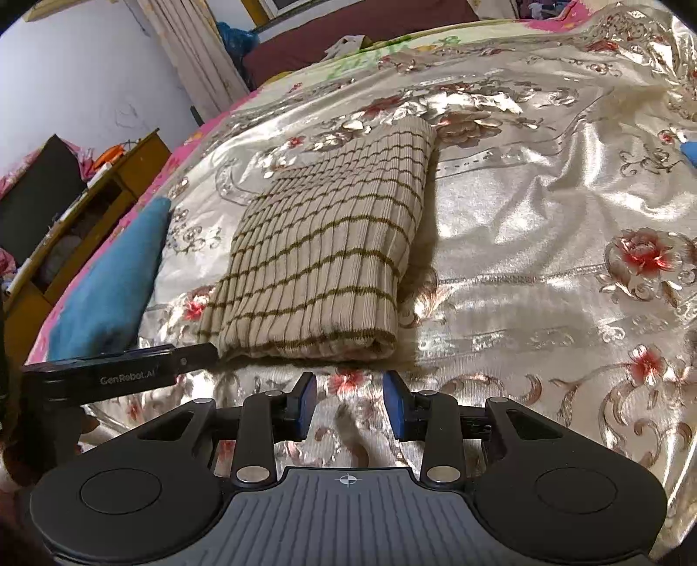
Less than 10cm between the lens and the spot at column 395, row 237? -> no
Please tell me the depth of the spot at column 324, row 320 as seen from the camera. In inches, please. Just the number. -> 7.4
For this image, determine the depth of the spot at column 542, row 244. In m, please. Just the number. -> 0.205
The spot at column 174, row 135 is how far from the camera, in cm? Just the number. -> 191.4
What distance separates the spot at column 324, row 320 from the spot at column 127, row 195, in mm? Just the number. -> 1502
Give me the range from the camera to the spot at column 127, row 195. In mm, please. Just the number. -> 1182
